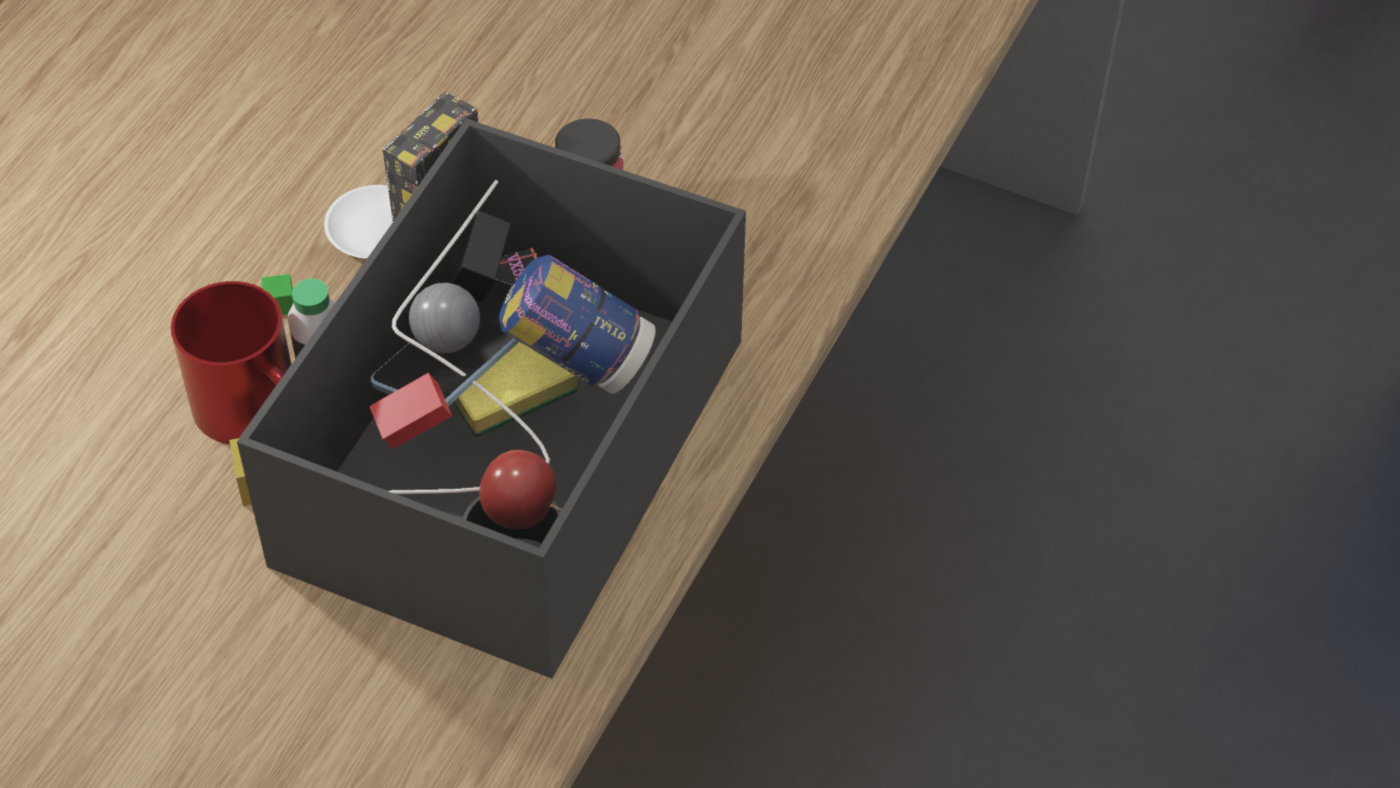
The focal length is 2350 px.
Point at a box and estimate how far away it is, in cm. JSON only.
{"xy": [480, 255], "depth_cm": 194.8}
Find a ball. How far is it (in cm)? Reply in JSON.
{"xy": [444, 318], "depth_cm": 188.2}
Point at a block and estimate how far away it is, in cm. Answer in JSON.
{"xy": [410, 411], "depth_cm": 185.2}
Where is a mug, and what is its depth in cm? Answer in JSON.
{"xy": [229, 336], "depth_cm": 202.0}
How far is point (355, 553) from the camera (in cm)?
184.1
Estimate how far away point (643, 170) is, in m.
2.203
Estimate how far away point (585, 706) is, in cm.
184.3
